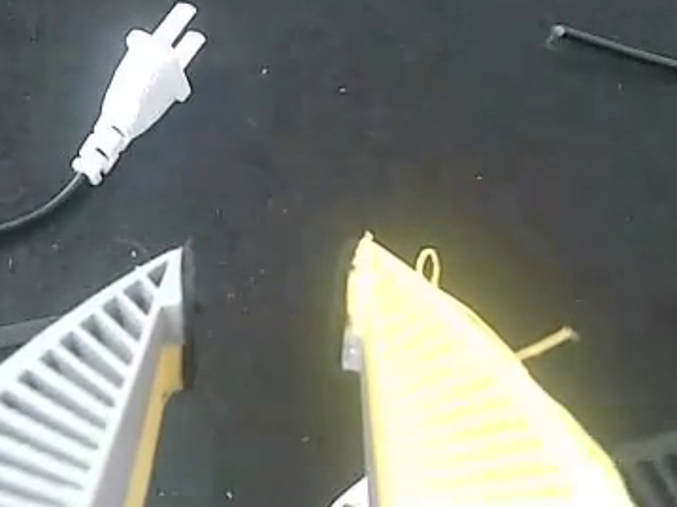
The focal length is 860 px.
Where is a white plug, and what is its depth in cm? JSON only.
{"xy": [148, 83], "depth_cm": 22.5}
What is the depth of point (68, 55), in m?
0.25
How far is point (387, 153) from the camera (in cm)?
24.1
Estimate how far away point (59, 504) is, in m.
0.08
